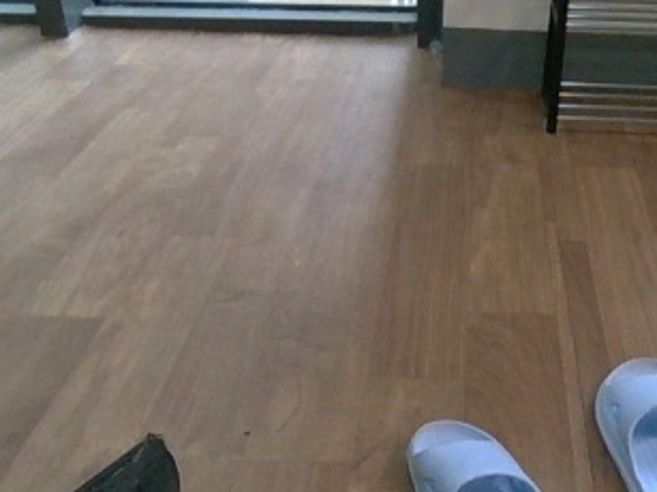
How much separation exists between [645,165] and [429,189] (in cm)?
35.4

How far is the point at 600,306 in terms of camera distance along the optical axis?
97.4 centimetres

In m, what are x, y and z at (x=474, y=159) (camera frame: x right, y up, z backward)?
(0.233, 0.138, -1.352)

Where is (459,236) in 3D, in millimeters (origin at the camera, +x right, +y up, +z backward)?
(176, 13, -1138)

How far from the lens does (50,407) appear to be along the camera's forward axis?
0.887 metres

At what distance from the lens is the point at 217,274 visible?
3.579ft

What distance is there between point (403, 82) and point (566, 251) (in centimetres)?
69.5

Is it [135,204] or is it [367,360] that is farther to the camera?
[135,204]

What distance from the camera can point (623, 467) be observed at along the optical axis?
746mm

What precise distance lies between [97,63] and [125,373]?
1.099 meters

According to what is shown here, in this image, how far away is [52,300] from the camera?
1060mm

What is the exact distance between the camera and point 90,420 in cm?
86.3

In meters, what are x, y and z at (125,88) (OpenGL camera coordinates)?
(-0.382, 0.299, -1.711)

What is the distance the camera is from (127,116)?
62.38 inches

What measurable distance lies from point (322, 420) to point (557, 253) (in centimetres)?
42.1

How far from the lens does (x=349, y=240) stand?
1143 millimetres

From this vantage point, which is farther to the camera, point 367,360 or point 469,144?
point 469,144

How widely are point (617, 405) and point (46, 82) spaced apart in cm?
136.0

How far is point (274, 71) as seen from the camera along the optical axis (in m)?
1.770

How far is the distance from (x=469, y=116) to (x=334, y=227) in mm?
464
